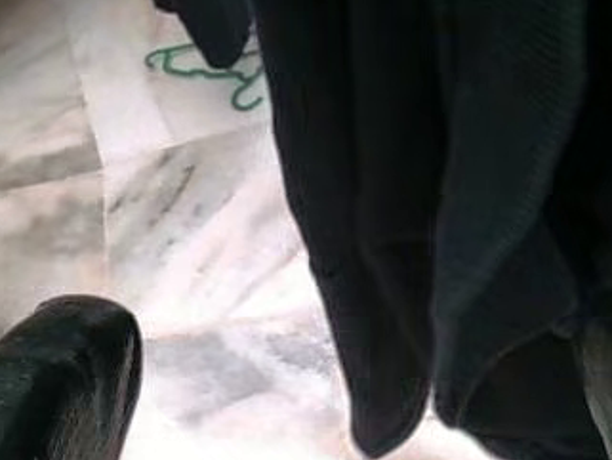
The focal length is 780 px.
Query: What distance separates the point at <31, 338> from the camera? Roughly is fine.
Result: 8 centimetres
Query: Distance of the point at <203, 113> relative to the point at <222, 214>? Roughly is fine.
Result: 20 centimetres
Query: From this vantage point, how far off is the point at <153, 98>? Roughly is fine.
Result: 120 centimetres
